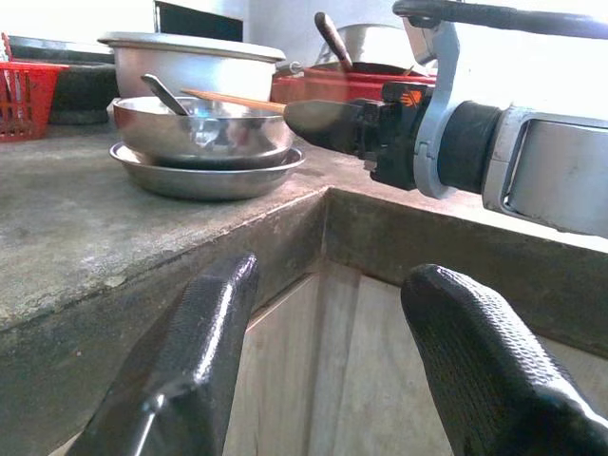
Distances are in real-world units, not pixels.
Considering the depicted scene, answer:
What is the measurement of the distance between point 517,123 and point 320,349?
14.21 inches

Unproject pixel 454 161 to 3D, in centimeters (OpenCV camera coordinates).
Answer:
(7.7, -3.4, 20.1)

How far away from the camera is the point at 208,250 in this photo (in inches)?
9.67

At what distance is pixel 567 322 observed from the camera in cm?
29.6

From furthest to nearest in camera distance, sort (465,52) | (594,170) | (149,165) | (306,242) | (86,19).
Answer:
(86,19) > (306,242) > (149,165) > (465,52) > (594,170)

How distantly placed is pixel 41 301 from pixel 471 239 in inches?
11.50

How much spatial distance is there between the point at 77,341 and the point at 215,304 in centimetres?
14.6

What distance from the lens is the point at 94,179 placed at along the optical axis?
337mm

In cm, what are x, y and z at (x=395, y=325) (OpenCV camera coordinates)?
(9.4, 10.5, 41.1)

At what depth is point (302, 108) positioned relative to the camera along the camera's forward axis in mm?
271

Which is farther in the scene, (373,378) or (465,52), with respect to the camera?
(373,378)

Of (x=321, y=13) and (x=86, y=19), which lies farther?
(x=86, y=19)

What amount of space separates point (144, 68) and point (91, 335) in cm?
36.8

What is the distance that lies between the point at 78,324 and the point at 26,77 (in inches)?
14.96

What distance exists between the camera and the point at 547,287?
0.295 metres

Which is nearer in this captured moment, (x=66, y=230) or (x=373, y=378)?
(x=66, y=230)

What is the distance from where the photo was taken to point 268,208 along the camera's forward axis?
0.994 ft

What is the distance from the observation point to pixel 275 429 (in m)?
0.427

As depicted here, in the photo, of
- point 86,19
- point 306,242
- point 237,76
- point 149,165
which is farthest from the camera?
point 86,19

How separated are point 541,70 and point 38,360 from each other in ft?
2.923

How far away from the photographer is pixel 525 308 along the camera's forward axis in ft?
1.011

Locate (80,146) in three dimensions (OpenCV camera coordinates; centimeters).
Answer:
(-26.6, -9.3, 44.8)

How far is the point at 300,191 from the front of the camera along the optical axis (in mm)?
354
